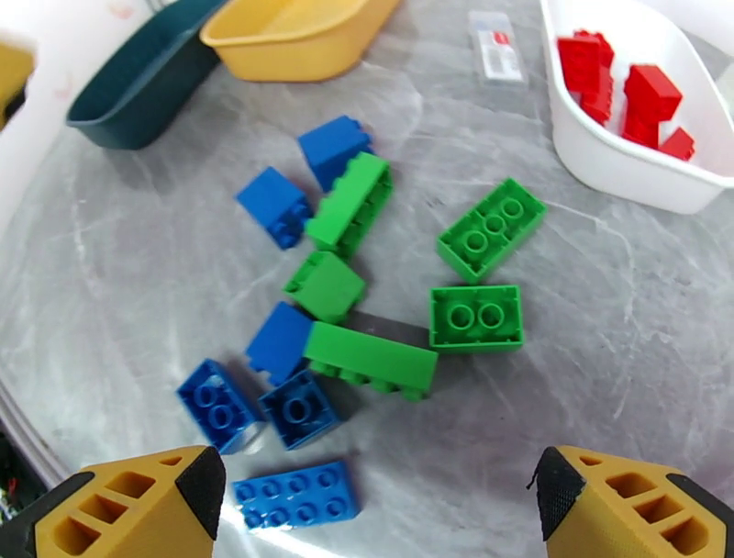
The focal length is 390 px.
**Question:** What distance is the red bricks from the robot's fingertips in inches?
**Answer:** around 12.0 in

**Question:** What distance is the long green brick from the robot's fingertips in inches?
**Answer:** around 3.7 in

